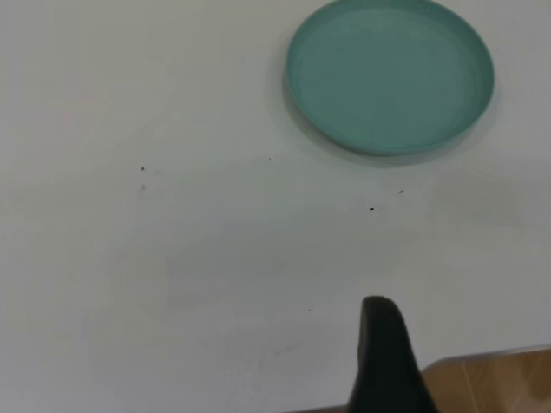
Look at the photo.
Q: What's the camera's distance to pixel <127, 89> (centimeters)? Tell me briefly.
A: Relative to the camera, pixel <127, 89> sits at a depth of 53.3 cm.
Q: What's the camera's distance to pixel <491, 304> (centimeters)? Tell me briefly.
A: Relative to the camera, pixel <491, 304> sits at a depth of 43.0 cm.
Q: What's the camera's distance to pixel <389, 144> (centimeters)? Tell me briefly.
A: Relative to the camera, pixel <389, 144> sits at a depth of 49.6 cm.
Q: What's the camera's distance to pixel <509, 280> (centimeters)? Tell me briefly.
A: Relative to the camera, pixel <509, 280> sits at a depth of 43.8 cm.
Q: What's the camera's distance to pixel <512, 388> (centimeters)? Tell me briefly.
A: Relative to the camera, pixel <512, 388> sits at a depth of 40.2 cm.
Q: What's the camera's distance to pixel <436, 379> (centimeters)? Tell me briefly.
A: Relative to the camera, pixel <436, 379> sits at a depth of 40.7 cm.
